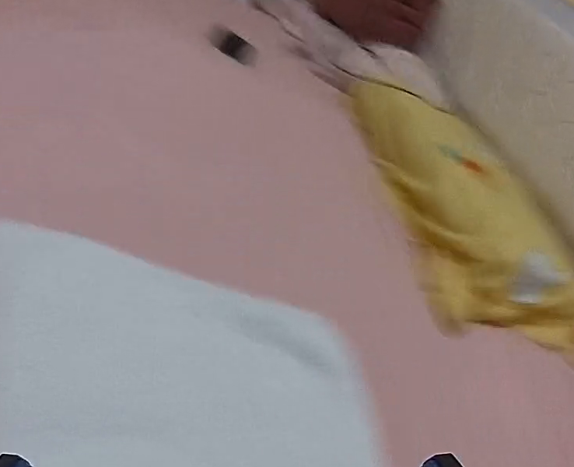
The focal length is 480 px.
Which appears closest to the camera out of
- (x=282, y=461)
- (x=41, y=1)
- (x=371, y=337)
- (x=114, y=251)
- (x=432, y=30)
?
(x=282, y=461)

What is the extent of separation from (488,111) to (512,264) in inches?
24.22

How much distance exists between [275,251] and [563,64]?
34.39 inches

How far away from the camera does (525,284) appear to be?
0.591 meters

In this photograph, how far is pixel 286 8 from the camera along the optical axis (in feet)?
4.182

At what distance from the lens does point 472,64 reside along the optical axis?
3.629 ft

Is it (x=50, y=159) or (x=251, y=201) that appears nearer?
(x=50, y=159)

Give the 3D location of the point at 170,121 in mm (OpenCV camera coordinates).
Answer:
(-126, -129, 520)

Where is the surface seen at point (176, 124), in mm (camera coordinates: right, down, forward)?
(-120, -125, 520)

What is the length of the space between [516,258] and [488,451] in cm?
26.0

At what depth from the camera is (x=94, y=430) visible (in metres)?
0.214

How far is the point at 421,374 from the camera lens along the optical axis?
430 mm

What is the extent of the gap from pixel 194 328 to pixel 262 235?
0.548 ft

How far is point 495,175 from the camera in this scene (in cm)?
77.3

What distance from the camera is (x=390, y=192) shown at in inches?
28.47

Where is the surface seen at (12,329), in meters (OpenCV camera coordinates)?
(-0.152, 0.049, 0.231)

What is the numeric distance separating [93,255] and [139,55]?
0.430m

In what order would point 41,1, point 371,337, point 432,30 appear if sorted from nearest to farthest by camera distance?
point 371,337
point 41,1
point 432,30

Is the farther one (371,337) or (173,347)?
(371,337)

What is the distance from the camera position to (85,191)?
36.0 centimetres

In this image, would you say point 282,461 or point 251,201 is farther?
point 251,201

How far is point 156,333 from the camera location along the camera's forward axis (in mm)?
279

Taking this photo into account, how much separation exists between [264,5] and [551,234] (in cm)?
100.7
